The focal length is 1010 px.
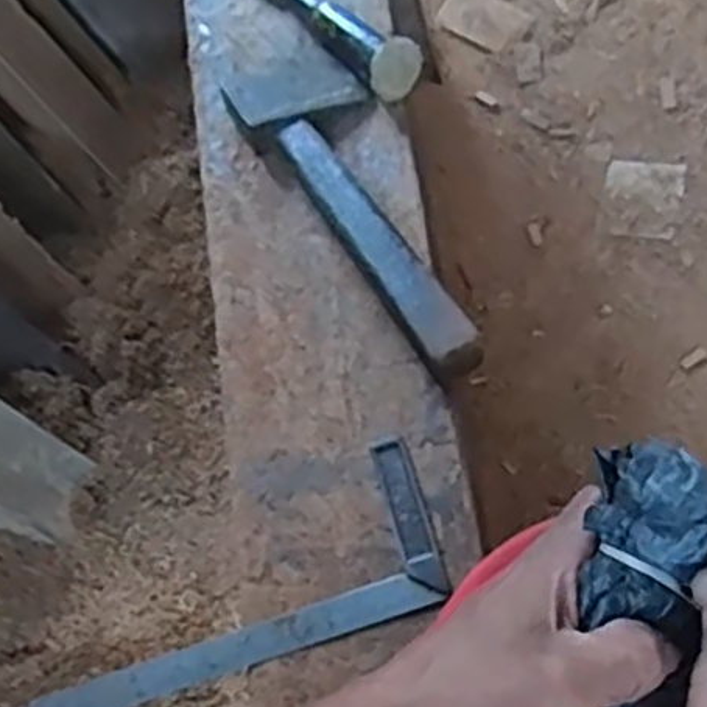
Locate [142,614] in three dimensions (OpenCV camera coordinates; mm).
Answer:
(-233, 295, 1162)

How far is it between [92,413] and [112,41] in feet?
1.938

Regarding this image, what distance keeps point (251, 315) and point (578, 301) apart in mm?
776

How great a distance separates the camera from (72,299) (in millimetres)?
1385

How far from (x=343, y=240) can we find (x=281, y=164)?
4.22 inches

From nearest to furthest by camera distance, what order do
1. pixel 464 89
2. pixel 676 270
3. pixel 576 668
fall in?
1. pixel 576 668
2. pixel 676 270
3. pixel 464 89

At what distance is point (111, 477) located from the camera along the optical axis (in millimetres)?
1273

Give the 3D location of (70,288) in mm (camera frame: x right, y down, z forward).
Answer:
(-342, -70, 1381)

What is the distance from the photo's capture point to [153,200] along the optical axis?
152.9 cm

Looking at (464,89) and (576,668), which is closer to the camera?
(576,668)

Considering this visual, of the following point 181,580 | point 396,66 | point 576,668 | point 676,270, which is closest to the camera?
point 576,668

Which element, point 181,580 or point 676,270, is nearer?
point 181,580

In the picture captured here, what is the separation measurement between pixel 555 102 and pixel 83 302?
806mm

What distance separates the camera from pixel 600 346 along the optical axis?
4.812 ft

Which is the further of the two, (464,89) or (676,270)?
(464,89)

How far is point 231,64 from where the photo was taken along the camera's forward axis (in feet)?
3.232

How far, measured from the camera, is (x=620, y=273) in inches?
60.16

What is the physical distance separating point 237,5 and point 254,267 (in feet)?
0.935

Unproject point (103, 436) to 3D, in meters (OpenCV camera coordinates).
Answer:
(-0.298, 0.109, 1.314)

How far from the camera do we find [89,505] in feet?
4.070

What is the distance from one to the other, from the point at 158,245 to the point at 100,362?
208mm

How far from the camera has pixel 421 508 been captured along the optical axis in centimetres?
73.9

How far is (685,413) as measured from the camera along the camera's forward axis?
4.593ft
